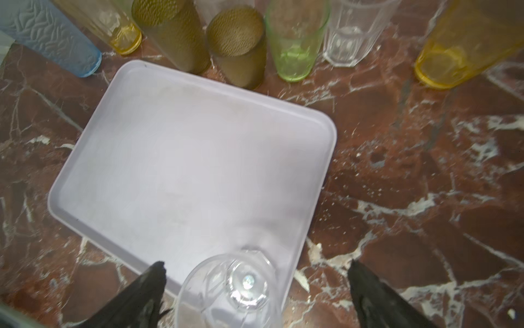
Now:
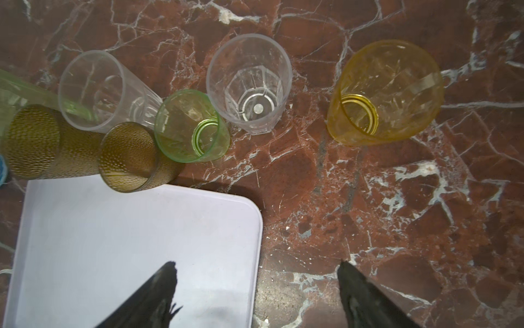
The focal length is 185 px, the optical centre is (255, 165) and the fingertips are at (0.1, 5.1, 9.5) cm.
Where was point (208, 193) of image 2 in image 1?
[284, 105]
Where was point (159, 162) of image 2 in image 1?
[256, 48]
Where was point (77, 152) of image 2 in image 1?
[184, 30]
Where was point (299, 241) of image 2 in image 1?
[369, 169]
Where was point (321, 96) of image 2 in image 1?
[411, 43]
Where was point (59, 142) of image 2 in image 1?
[177, 13]
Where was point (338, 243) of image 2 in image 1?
[414, 180]
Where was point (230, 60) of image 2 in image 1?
out of view
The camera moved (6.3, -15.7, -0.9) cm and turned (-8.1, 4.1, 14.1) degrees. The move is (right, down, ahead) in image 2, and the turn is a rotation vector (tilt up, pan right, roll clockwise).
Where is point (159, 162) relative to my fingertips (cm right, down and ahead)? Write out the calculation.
In image 1: (256, 48)
Lens distortion: small
Corrected for the turn = (256, 48) rotated by (8.1, -4.1, -14.1) degrees = (207, 12)
Parallax in y = 12 - 162 = -150 px
Pixels from centre = 12 - 165 = -153 px
Depth = (focal length * move down - pixels from centre * move ahead) / parallax = (185 * (-15.7) - (-153) * (-0.9)) / (-150) = (-2904.5 - 137.7) / (-150) = -3042.2 / (-150) = 20.3 cm
Right of the camera = (x - centre x) * depth / focal length = (159 - 255) * 20.3 / 185 = -10.5 cm
Down from the camera = (y - centre y) * depth / focal length = (162 - 165) * 20.3 / 185 = -0.3 cm
From the fingertips = (right, down, depth) - fingertips = (-10.5, -0.3, 20.3) - (0.1, 5.1, 9.5) = (-10.6, -5.4, 10.8) cm
Between the fingers? no
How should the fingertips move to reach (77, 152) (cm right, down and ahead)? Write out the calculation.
In image 1: (184, 30)
Lens distortion: small
Corrected for the turn = (184, 30) rotated by (8.1, -4.1, -14.1) degrees = (119, 6)
Parallax in y = 6 - 152 = -146 px
Pixels from centre = 6 - 165 = -159 px
Depth = (focal length * move down - pixels from centre * move ahead) / parallax = (185 * (-15.7) - (-159) * (-0.9)) / (-146) = (-2904.5 - 143.1) / (-146) = -3047.6 / (-146) = 20.9 cm
Right of the camera ≈ -20.2 cm
Down from the camera ≈ -1.3 cm
From the fingertips = (right, down, depth) - fingertips = (-20.2, -1.3, 20.9) - (0.1, 5.1, 9.5) = (-20.3, -6.4, 11.4) cm
Between the fingers? no
